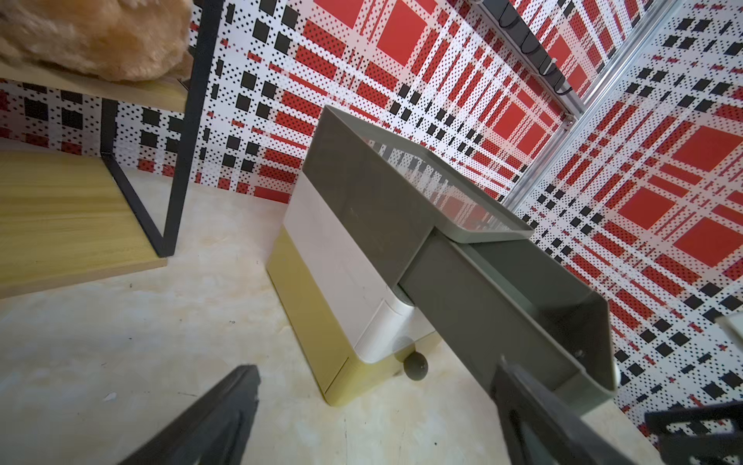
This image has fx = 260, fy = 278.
How far should I advance the hand so its fingertips are level with the brown plush animal, in inches? -> 4.2 inches
Operator check: the brown plush animal left or right of TCP? -> left
